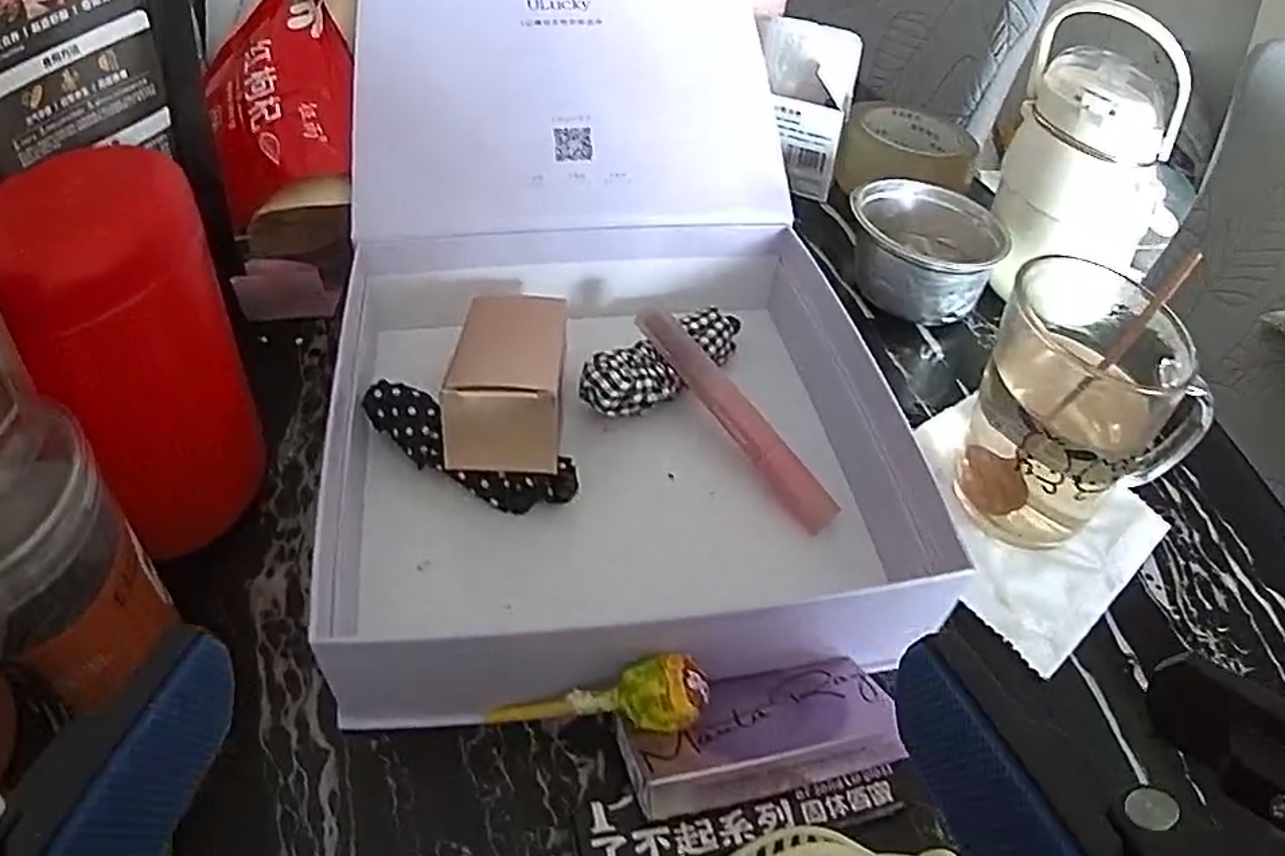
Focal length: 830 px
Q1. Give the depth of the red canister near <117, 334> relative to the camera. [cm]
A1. Approximately 24.6 centimeters

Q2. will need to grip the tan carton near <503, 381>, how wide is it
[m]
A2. Approximately 0.044 meters

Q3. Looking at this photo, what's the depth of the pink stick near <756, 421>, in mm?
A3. Approximately 346 millimeters

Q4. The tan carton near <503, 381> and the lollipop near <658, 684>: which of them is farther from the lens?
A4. The tan carton

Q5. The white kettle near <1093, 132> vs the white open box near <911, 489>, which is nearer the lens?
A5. The white open box

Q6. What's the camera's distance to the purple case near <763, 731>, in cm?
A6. Approximately 23.9 centimeters

